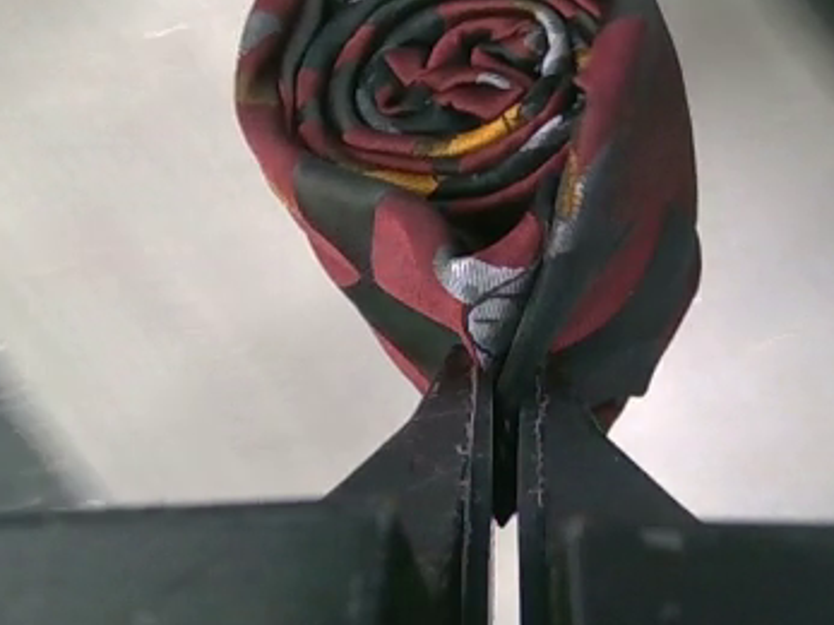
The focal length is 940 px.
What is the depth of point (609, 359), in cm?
14.2
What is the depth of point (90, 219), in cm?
42.3
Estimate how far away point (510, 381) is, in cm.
12.2
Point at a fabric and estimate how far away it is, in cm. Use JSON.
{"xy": [462, 102], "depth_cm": 13.8}
